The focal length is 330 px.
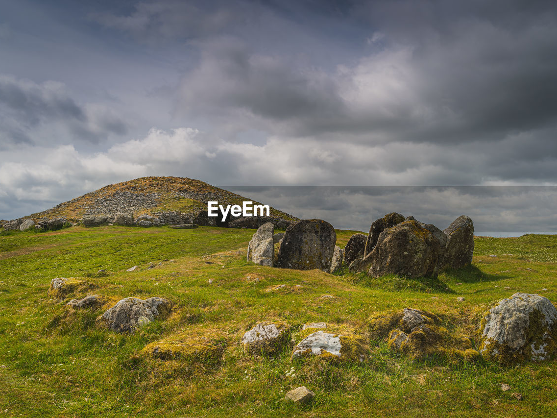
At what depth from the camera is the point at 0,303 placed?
20.1m

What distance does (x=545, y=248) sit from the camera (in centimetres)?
4199

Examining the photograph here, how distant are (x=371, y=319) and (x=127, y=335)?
9445mm

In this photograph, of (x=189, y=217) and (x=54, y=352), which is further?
(x=189, y=217)

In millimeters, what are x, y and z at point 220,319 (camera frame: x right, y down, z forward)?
(-2510, 4846, 14497)

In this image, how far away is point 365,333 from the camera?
11745 millimetres

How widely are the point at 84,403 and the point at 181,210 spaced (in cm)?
7093

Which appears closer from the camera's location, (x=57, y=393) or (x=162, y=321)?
(x=57, y=393)

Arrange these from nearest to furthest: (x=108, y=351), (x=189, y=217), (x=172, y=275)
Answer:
1. (x=108, y=351)
2. (x=172, y=275)
3. (x=189, y=217)

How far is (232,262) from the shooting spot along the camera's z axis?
29.7 meters

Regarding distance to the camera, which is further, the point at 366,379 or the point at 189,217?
the point at 189,217

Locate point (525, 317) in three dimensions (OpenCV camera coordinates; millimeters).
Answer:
(7762, 3412, 10184)

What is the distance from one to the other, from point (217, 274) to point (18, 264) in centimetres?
2556

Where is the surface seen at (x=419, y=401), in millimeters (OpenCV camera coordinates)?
(3748, 5116, 8671)

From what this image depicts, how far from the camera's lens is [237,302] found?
16367mm

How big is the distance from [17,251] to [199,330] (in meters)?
40.4

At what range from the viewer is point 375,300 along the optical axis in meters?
16.1

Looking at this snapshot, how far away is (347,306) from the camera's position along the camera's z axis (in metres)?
15.1

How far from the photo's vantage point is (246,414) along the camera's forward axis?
8.68 metres

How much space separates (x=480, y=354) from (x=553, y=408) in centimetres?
225

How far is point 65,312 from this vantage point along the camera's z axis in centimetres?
1500

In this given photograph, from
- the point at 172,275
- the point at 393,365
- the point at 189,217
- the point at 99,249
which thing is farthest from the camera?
the point at 189,217

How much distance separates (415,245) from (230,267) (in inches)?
547
